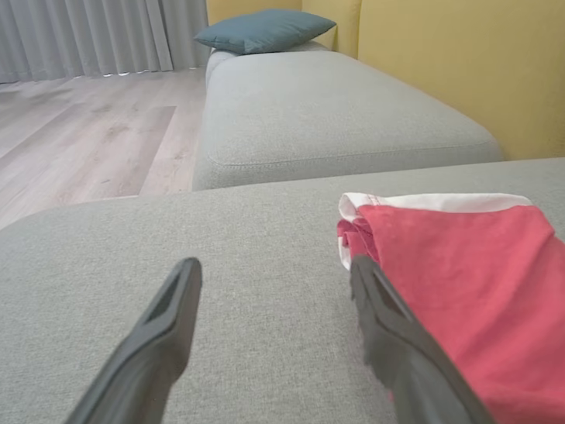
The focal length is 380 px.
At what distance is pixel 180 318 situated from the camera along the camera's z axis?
8.2 centimetres

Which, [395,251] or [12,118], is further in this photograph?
[12,118]

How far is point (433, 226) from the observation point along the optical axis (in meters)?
0.229

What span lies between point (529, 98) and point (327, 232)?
552mm

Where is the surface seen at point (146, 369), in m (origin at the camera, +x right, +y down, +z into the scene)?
(-0.026, 0.030, 0.069)

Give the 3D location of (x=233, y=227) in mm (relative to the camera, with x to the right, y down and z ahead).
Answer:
(-48, 15, 369)

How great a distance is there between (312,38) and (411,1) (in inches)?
27.97

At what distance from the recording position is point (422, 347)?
2.77 inches

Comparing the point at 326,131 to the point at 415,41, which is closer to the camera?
the point at 326,131

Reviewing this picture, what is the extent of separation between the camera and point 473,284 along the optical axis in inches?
8.35

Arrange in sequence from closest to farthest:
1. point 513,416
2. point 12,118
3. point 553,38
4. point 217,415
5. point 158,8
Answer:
1. point 513,416
2. point 217,415
3. point 553,38
4. point 12,118
5. point 158,8

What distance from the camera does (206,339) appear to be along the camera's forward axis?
0.248m

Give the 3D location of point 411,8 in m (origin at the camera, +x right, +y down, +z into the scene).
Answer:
(0.364, -0.572, 1.097)

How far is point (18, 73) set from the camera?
339.5 centimetres

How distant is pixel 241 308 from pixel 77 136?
1.994 metres

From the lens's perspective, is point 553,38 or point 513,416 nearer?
point 513,416

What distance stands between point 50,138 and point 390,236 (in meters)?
2.151

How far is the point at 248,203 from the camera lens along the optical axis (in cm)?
42.2

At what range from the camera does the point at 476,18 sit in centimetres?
81.2

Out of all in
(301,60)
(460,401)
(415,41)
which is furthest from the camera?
(301,60)

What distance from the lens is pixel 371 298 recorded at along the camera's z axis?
85 mm

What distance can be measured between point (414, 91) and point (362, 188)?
58.1cm

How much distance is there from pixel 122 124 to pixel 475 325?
7.128ft
